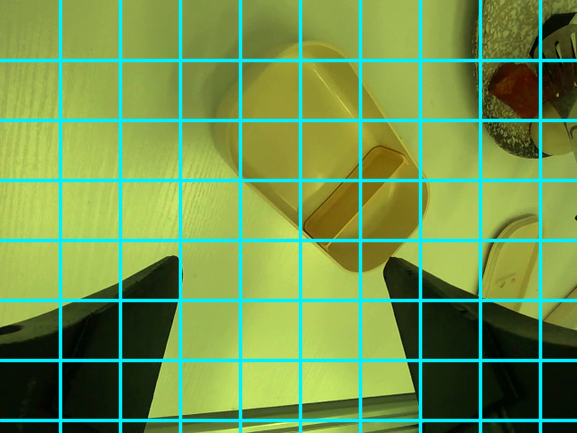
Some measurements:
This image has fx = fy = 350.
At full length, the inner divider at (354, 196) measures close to 10cm.
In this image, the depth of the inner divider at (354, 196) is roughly 29cm.
